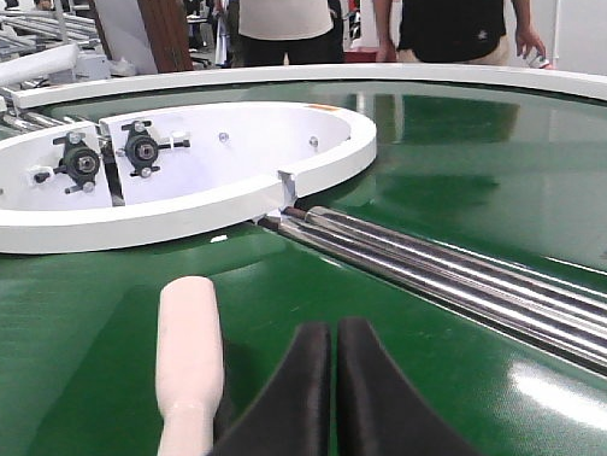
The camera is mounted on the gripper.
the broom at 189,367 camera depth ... 33.1 cm
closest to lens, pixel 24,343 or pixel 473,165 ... pixel 24,343
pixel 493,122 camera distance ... 104.8 cm
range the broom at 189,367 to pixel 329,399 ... 23.8 cm
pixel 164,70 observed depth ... 209.4 cm
